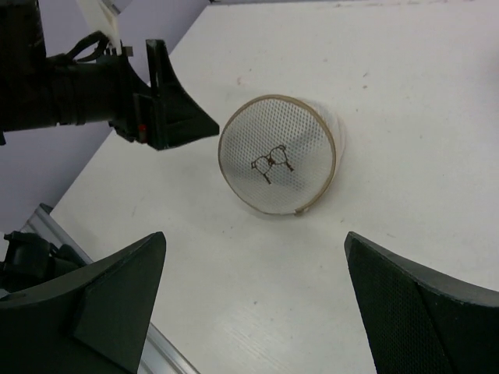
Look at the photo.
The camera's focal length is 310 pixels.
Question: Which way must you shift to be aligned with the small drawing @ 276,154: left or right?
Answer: right

